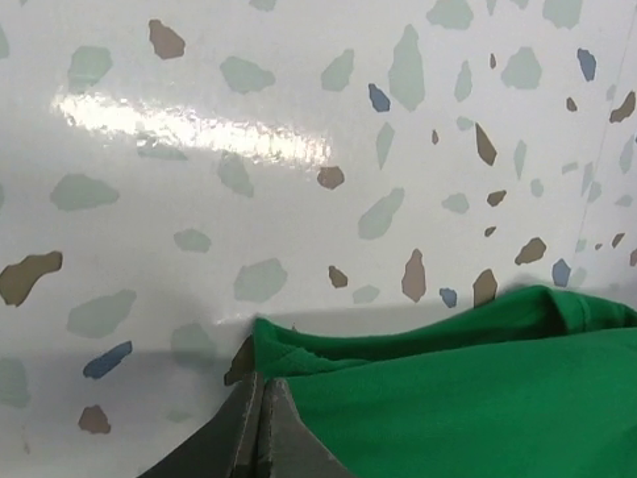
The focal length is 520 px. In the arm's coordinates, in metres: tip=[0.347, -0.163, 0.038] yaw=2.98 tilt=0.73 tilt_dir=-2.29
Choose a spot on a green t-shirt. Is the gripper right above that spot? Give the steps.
Green t-shirt: at (482, 390)
Spot straight below the gripper: (231, 355)
Error right in the picture ~ 0.094 m
Error up in the picture ~ -0.021 m
Picture right, in the arm's axes = (cos(yaw), sin(yaw)) = (cos(2.98), sin(2.98)) = (-0.987, 0.161)
Picture up, in the arm's axes = (-sin(yaw), cos(yaw)) = (-0.161, -0.987)
Move = error right * picture right + error up * picture up = 0.094 * (-0.987, 0.161) + (-0.021) * (-0.161, -0.987) = (-0.089, 0.036) m
Goal = tip + move = (0.347, -0.163) + (-0.089, 0.036) = (0.258, -0.127) m
Length of the move = sqrt((-0.089)**2 + 0.036**2) = 0.096 m
Lined up (within 0.02 m)? 0.096 >= 0.02, so no
